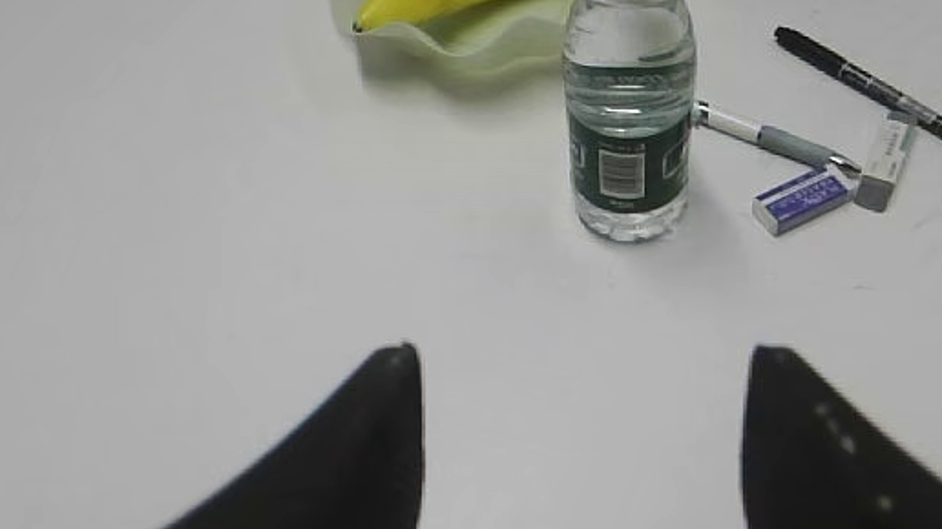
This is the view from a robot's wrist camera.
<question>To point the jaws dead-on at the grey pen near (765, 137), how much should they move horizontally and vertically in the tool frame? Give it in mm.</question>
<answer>right: 105 mm / down: 81 mm</answer>
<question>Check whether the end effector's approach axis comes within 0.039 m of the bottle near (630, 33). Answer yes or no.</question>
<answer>yes</answer>
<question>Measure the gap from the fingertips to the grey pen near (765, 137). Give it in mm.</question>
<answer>roughly 380 mm</answer>
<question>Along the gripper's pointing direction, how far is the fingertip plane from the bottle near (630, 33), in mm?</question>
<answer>roughly 257 mm</answer>
